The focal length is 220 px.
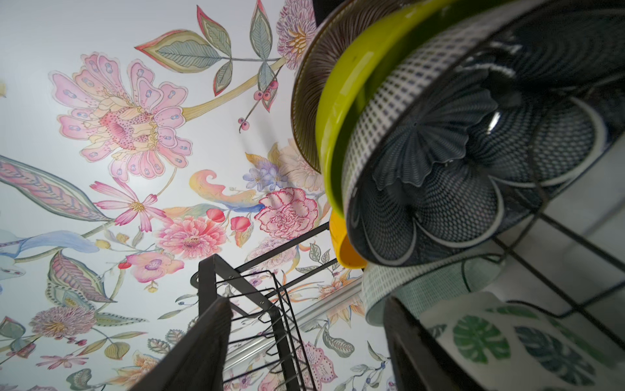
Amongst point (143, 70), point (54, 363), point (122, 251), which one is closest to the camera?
point (143, 70)

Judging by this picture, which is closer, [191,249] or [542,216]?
[542,216]

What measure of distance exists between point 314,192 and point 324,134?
36.4 centimetres

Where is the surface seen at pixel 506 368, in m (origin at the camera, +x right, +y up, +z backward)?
(0.097, -0.081, -0.104)

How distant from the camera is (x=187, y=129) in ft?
1.008

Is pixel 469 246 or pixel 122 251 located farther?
pixel 122 251

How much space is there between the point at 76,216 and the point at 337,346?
28.46 inches

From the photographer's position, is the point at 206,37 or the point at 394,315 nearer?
the point at 394,315

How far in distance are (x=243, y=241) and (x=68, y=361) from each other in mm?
459

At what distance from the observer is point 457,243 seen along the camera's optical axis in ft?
0.419

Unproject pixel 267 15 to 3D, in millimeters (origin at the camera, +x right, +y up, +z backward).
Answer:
(-44, 194, -266)

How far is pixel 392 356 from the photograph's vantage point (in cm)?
8.7

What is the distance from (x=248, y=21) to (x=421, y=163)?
0.839ft

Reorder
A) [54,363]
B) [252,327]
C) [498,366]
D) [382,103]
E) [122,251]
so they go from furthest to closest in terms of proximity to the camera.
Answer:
[252,327] > [54,363] > [122,251] > [498,366] > [382,103]

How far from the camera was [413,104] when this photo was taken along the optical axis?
0.060 m

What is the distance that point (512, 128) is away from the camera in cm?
11.1

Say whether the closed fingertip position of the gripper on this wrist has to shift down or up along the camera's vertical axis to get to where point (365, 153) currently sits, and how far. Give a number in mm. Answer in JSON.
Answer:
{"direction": "up", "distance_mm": 60}

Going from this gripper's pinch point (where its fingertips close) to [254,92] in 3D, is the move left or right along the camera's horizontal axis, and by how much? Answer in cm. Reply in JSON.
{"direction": "left", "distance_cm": 6.9}

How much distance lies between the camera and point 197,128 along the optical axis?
1.025ft

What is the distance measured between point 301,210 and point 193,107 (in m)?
0.280

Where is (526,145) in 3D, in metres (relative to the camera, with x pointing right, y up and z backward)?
(0.111, 0.019, -0.109)

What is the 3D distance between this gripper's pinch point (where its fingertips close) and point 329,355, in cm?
74.5

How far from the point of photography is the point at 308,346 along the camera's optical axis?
714 mm

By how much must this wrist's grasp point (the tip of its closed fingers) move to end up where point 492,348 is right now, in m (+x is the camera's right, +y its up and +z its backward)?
(0.097, -0.027, -0.017)

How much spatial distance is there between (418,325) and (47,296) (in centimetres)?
57.6

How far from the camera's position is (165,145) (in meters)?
0.309

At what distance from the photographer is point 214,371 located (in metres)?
0.080
